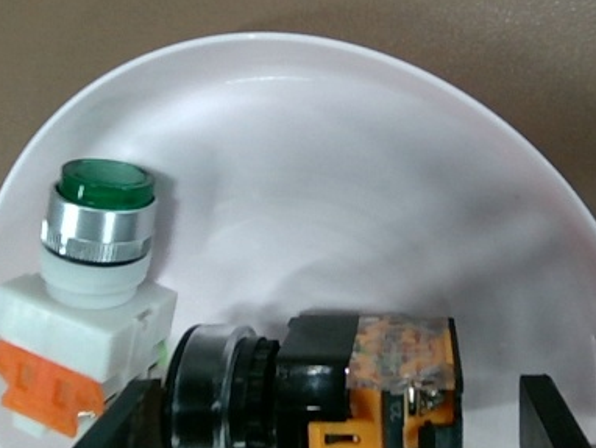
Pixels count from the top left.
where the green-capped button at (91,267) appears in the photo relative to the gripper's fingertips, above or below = above
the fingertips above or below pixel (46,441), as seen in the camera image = above
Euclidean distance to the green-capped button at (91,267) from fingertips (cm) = 7.3
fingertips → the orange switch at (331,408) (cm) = 3.2
